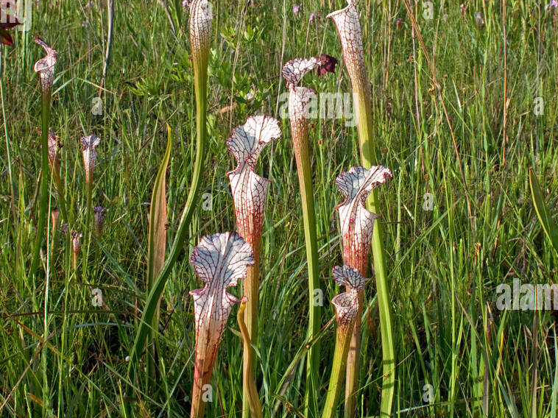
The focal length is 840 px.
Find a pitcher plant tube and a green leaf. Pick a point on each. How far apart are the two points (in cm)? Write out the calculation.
Pitcher plant tube: pixel (367, 157), depth ≈ 110.6 cm
Green leaf: pixel (159, 220), depth ≈ 121.6 cm
Difference in the image plane ≈ 30.8 cm
Depth difference = 121.6 - 110.6 = 11.0 cm
Total distance = sqrt(difference in the image plane^2 + depth difference^2) = sqrt(30.8^2 + 11.0^2) = 32.7 cm
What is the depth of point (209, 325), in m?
0.996
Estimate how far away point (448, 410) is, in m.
1.238
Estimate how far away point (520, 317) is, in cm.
155.0
